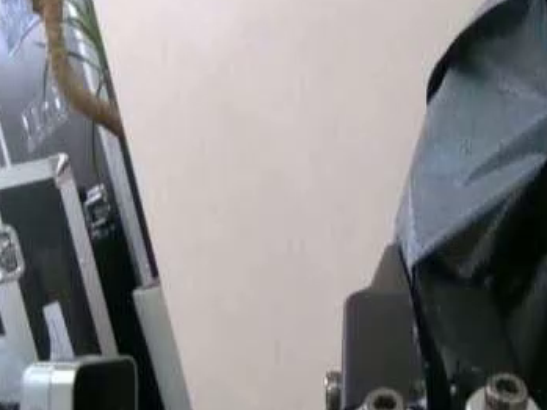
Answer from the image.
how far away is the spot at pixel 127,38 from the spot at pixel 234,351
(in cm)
32.7 cm.
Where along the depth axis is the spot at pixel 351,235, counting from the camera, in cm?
48.1 cm.
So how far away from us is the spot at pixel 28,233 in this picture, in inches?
42.8 in.
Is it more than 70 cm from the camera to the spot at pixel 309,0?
No.
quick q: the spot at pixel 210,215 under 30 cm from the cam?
No.
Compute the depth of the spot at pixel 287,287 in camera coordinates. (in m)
0.557 m.
